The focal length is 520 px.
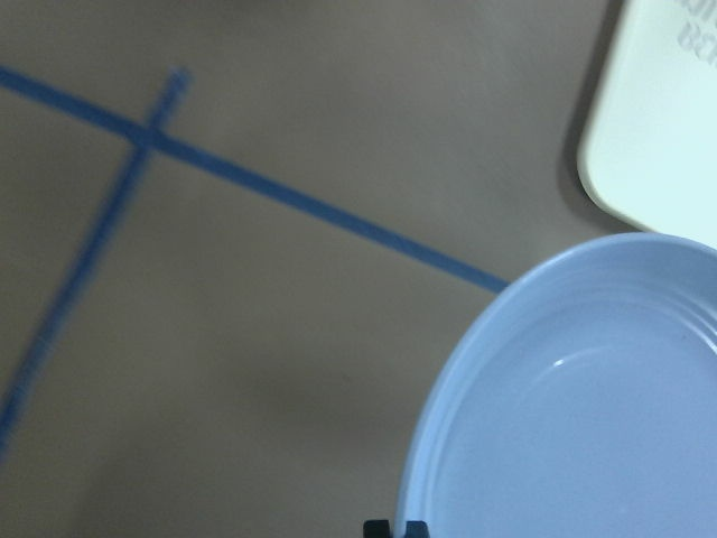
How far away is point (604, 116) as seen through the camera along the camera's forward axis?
1.069ft

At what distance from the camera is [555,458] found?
0.188 metres

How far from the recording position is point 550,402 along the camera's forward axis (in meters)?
0.193

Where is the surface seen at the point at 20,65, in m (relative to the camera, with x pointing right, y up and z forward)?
(-0.149, 0.091, 0.228)

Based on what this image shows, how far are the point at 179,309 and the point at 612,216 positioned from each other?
265mm

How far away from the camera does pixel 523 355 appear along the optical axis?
191mm

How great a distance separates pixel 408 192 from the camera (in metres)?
0.287

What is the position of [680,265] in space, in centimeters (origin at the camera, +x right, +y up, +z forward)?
(12.1, 0.3, 19.6)

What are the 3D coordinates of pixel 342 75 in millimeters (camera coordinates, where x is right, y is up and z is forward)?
(-9, 104, 275)

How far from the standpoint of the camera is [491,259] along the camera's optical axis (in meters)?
0.302

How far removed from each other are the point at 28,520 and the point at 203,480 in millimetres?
75

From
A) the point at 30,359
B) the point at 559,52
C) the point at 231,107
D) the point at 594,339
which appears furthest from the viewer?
the point at 559,52

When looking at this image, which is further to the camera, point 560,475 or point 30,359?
point 30,359

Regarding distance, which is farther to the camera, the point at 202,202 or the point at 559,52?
the point at 559,52

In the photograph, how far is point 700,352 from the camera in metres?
0.208

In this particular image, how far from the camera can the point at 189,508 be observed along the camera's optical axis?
247 mm

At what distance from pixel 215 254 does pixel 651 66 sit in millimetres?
302

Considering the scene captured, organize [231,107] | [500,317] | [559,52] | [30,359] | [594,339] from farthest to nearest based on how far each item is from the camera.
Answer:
[559,52] → [231,107] → [30,359] → [594,339] → [500,317]

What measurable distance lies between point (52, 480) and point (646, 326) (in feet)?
0.859

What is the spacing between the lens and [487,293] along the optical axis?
30.2 centimetres

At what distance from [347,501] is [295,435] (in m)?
0.046

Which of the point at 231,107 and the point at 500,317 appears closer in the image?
the point at 500,317

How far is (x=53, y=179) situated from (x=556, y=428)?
0.234m
